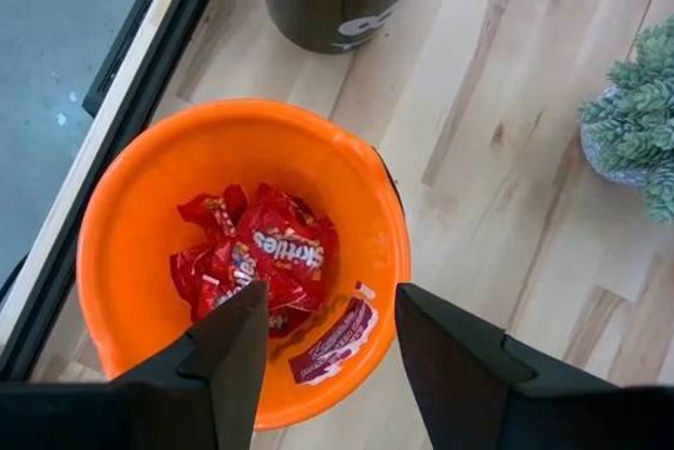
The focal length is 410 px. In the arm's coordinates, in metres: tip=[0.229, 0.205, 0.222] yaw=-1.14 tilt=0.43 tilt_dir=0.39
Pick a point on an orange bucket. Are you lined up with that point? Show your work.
Orange bucket: at (247, 143)
Spot straight below the gripper: (309, 278)
Gap right in the image ≈ -0.037 m
Gap up in the image ≈ 0.078 m
Image right, in the arm's axes = (cos(yaw), sin(yaw)) = (cos(-1.14), sin(-1.14)) = (0.418, -0.909)
Image up, in the arm's axes = (-sin(yaw), cos(yaw)) = (0.909, 0.418)
Move = gap right × image right + gap up × image up = -0.037 × (0.418, -0.909) + 0.078 × (0.909, 0.418) = (0.055, 0.066) m
Target = tip + move = (0.229, 0.205) + (0.055, 0.066) = (0.284, 0.271) m
Length of the move = √(0.055² + 0.066²) = 0.086 m
Lined up (within 0.02 m)? 0.086 ≥ 0.02, so no
